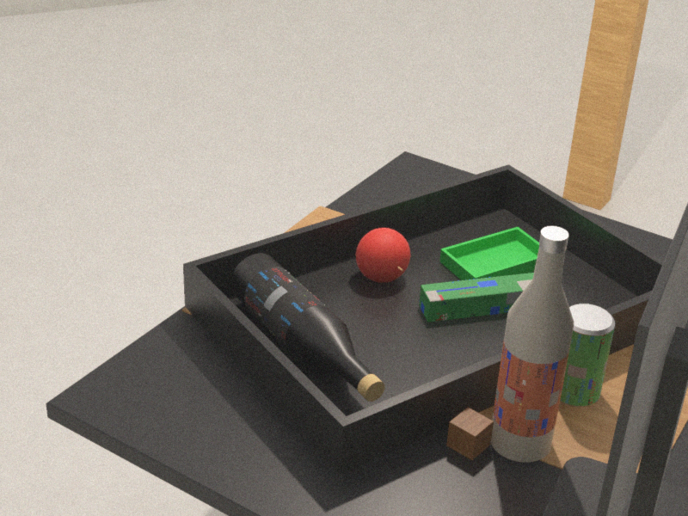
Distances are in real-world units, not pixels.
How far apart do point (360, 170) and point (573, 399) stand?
1.957 m

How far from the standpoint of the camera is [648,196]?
3.275m

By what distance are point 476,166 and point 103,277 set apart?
1.201 metres

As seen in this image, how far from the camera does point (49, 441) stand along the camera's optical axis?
7.526ft

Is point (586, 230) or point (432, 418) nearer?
point (432, 418)

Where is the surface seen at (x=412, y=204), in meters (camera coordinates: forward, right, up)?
(1.760, 0.107, 0.084)

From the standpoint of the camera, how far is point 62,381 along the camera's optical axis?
245.7 centimetres

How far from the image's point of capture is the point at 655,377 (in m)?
1.041

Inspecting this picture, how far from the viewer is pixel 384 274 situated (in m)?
1.643

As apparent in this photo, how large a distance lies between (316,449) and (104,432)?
0.855 feet

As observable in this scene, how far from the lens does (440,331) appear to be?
1583mm

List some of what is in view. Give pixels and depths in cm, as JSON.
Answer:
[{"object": "can", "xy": [587, 355], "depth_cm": 140.7}]

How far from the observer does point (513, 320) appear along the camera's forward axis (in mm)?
1283

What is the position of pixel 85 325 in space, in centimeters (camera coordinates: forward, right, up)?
(263.3, -60.4, -15.8)

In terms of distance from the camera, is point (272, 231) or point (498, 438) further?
point (272, 231)

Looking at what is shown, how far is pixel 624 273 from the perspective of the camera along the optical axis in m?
1.688

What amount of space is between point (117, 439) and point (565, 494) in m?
0.539

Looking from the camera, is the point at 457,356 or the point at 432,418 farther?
the point at 457,356
